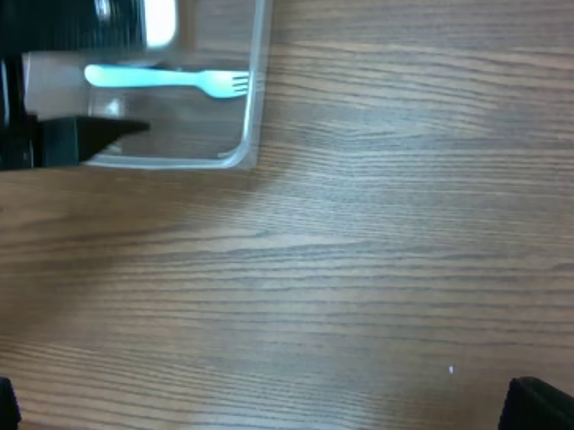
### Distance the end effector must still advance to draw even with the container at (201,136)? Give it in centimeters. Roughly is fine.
Estimated 36 cm.

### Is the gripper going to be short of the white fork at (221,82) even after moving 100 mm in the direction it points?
yes

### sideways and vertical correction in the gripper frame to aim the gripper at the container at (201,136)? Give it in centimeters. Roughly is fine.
The alignment correction needed for the container at (201,136) in the gripper's frame is 5 cm to the left and 5 cm down.

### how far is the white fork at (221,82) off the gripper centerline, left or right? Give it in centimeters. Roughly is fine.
About 3 cm to the left.

